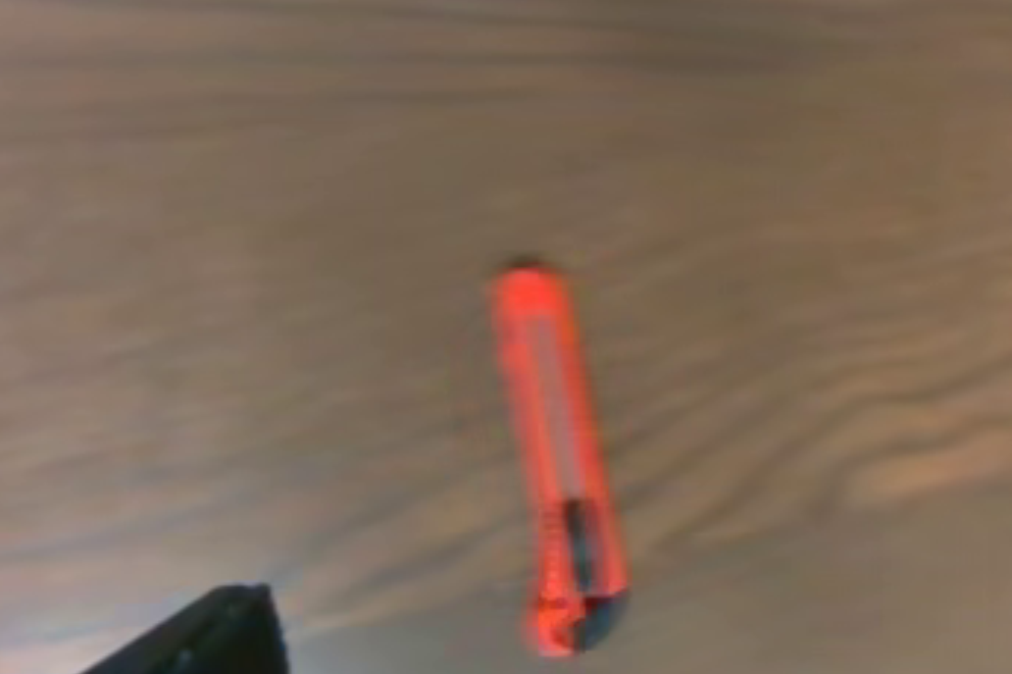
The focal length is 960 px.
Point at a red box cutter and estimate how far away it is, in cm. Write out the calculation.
Pixel: (578, 604)
Edge pixels: (539, 267), (581, 648)
Size in the image = sqrt((581 - 539)^2 + (648 - 267)^2) = 383 px
Physical size ≈ 14.8 cm
Distance = focal length * physical size / size in the image = 960 * 14.8 / 383 = 37.1 cm
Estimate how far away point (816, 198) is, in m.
0.418
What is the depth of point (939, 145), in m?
0.436
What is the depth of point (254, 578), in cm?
34.8
